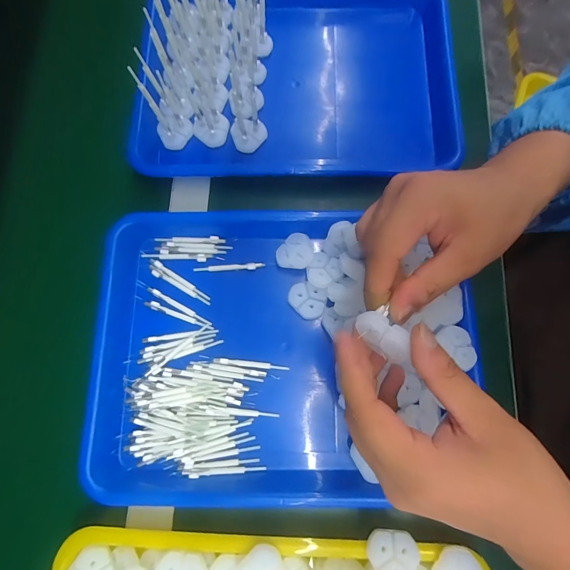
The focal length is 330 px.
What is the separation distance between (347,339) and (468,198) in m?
0.113

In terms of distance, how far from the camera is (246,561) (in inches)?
9.93

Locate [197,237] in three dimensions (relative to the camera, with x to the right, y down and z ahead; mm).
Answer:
(-87, -47, 329)

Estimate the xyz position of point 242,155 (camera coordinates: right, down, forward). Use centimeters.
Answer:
(-4.5, -13.7, 34.8)

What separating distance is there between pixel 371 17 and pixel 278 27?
0.110m

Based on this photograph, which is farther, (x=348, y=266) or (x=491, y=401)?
(x=348, y=266)

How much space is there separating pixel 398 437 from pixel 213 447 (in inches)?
7.04

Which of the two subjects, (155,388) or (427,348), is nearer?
(427,348)

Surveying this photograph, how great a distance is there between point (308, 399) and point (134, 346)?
16.8cm

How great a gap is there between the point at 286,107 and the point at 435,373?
0.318 meters

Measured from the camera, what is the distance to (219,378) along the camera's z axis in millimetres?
300

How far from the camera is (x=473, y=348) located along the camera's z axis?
27.6 cm

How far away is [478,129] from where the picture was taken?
36.1 centimetres

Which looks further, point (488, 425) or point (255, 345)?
point (255, 345)

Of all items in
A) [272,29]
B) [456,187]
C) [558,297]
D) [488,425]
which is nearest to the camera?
[488,425]

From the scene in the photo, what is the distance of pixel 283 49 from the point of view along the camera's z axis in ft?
1.250

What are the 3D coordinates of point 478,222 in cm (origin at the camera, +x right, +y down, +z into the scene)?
(11.8, -3.8, 20.2)

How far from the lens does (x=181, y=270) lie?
324mm

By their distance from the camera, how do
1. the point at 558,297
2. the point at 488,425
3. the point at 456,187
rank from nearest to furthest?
the point at 488,425
the point at 456,187
the point at 558,297

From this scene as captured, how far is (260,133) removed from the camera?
1.141 feet

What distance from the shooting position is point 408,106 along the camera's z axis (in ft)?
1.194

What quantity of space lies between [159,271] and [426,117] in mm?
323

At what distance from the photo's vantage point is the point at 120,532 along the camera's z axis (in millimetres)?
258
